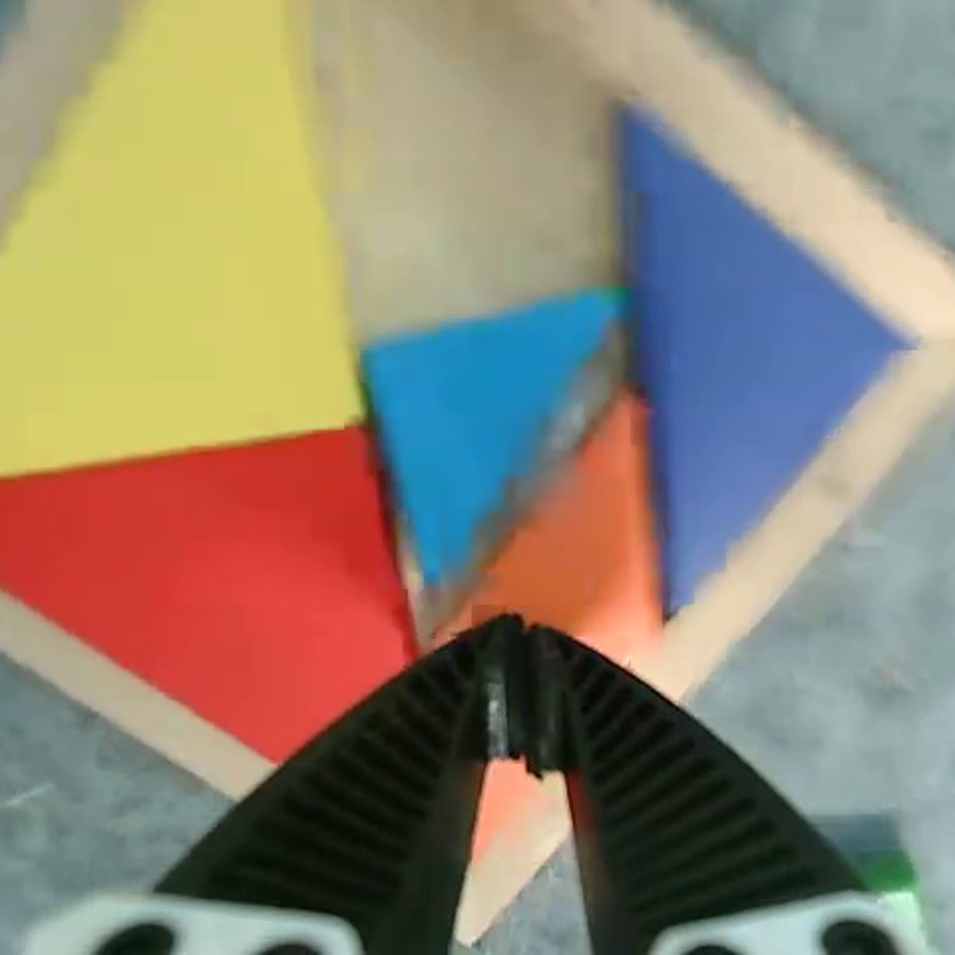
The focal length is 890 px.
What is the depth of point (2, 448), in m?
0.122
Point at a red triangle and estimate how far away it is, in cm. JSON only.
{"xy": [229, 572], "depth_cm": 12.7}
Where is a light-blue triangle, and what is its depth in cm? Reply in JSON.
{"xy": [468, 392], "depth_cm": 12.7}
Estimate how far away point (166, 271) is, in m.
0.117
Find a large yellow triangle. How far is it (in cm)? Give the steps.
Location: (154, 309)
Opposite edges: (92, 85), (147, 455)
Size in pixels = √((147 - 92)² + (455 - 85)²) = 374 px
True size ≈ 4.7 cm
Depth = focal length × true size / size in pixels = 890 × 4.7 / 374 = 11.2 cm
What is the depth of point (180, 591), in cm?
12.7
